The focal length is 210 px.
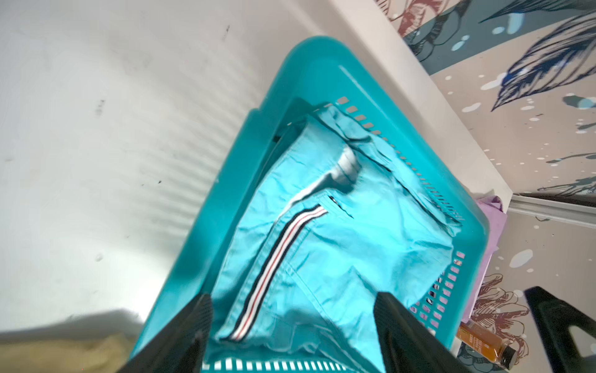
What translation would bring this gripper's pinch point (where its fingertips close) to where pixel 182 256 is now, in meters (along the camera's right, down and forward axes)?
(-0.059, -0.015, 0.013)

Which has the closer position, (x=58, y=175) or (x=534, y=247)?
(x=58, y=175)

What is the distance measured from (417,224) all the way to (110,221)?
299 mm

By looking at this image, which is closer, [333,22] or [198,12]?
[198,12]

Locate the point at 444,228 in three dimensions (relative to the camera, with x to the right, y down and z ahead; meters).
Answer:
(0.188, 0.054, 0.263)

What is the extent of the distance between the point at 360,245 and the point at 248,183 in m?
0.159

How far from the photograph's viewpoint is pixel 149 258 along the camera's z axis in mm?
186

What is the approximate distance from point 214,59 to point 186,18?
34 mm

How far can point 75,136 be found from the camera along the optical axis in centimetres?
15.1

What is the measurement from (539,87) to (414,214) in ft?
0.995

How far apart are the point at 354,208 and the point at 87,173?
21.9 centimetres

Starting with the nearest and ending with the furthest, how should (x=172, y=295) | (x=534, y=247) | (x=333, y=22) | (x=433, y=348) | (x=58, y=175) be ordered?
1. (x=433, y=348)
2. (x=172, y=295)
3. (x=58, y=175)
4. (x=333, y=22)
5. (x=534, y=247)

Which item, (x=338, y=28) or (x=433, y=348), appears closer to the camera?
(x=433, y=348)

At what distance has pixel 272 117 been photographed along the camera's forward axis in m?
0.124

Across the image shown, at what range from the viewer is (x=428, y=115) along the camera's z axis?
0.374m

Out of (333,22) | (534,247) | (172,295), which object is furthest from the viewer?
(534,247)

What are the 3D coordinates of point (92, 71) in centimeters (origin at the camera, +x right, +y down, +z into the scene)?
(-14.7, -7.5, 15.1)

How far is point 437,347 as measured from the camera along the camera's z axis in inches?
2.49

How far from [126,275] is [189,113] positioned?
0.142 meters

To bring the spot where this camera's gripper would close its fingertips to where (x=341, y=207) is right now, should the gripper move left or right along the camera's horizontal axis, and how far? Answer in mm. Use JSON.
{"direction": "right", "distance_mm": 42}

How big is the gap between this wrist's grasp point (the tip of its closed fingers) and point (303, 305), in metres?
0.135

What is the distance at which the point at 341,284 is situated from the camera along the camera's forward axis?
0.225 metres

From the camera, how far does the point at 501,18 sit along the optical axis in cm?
24.4

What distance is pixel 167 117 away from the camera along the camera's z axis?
177mm

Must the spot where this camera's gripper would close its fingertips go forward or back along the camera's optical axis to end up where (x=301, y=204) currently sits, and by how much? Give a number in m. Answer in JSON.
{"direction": "forward", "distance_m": 0.091}

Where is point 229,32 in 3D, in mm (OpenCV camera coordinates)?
(-60, -129, 191)

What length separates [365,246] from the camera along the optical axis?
232 millimetres
